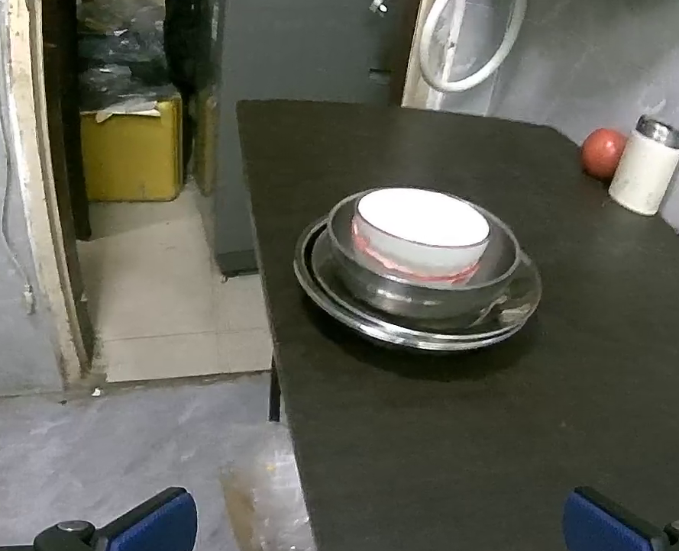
Question: Give an estimate of the distance between the spot at pixel <293, 367> and the spot at pixel <143, 349>. Report lengths in millimetres. Just the number.
Answer: 1140

Question: The spot at pixel <185, 181> to the spot at pixel <231, 475>, how far (millimetres)? Just the number.
Answer: 1532

Question: Need the farther of the spot at pixel <185, 181> and the spot at pixel <143, 349> from the camera.
Answer: spot at pixel <185, 181>

Question: how far away is the spot at pixel <295, 494> from the camera in this shot
Report lengths in millimetres. Just the number.
Answer: 685

Question: The spot at pixel <58, 153> — depth (millimetres)? Just the number.
Answer: 1045

Question: Find the distance between the spot at pixel <194, 165> and the camera. Report lengths in millimetres. Just the number.
Answer: 1988

